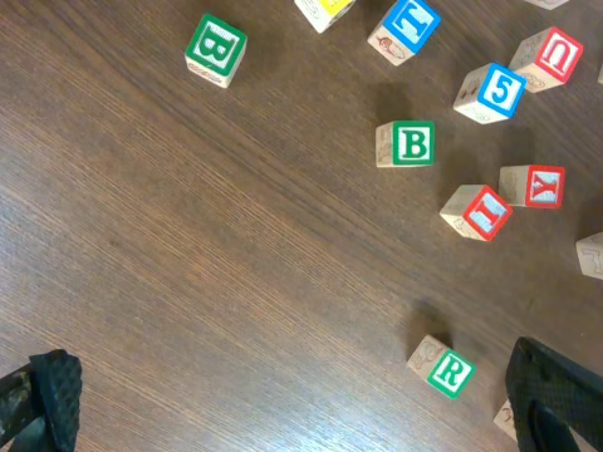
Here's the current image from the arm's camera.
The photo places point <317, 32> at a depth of 295 mm.
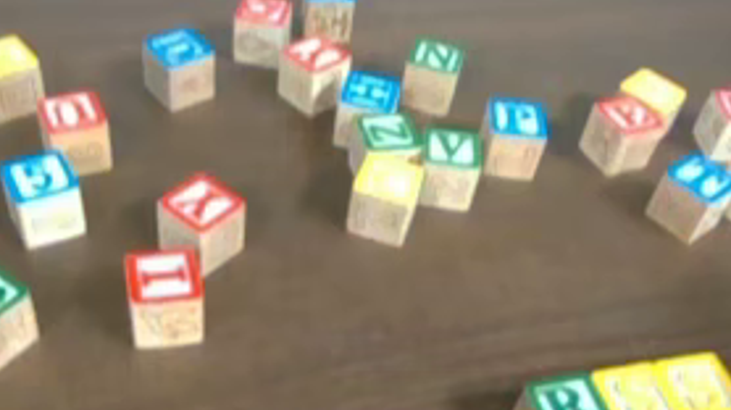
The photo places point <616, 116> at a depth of 495 mm.
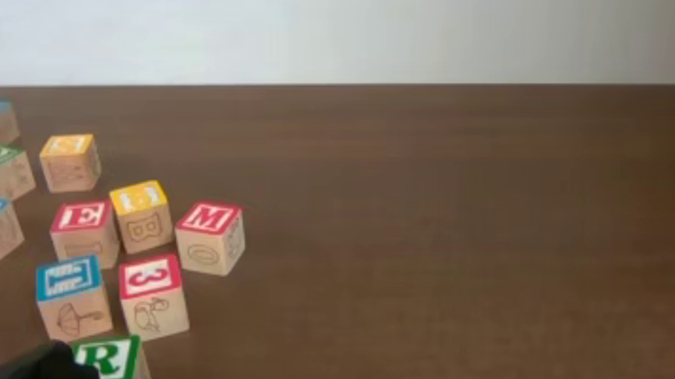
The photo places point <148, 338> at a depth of 338 mm.
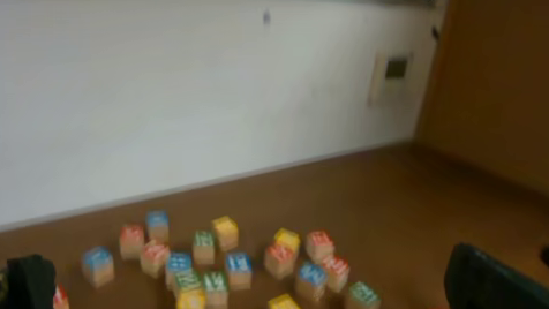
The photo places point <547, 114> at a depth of 927 mm.
